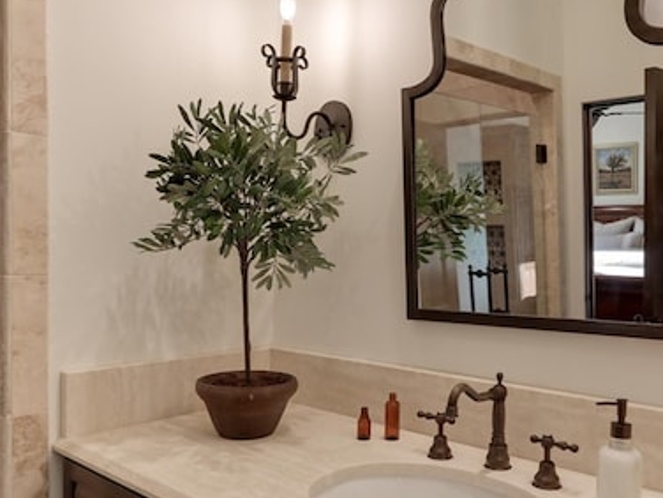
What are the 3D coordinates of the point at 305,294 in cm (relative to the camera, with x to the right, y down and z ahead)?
(-7, 13, 185)

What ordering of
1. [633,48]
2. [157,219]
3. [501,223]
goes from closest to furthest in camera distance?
[633,48] → [501,223] → [157,219]

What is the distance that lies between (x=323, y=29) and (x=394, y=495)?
1245 millimetres

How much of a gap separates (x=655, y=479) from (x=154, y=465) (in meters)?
0.98

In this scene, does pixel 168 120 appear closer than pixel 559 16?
No

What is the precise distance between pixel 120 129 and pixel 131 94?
0.31 ft

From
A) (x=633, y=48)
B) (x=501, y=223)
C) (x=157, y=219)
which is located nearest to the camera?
(x=633, y=48)

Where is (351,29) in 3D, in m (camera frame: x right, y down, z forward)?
(0.06, -0.60, 1.73)

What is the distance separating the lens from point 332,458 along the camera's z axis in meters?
1.35

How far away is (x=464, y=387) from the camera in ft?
3.95

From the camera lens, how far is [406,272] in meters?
1.56

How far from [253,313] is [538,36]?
111cm

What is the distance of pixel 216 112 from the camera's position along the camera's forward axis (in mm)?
1452

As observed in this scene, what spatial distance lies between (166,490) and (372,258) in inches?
29.4

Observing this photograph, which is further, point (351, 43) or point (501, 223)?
point (351, 43)

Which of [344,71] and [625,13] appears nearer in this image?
[625,13]

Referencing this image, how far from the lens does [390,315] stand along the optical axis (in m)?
1.61

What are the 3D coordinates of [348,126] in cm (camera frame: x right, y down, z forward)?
(5, -33, 172)

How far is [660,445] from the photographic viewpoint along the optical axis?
1106mm

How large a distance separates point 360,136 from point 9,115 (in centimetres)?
82

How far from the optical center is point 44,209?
1.52 meters

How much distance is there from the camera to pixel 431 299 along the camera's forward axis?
1505 millimetres

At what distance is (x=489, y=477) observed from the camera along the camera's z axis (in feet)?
3.93
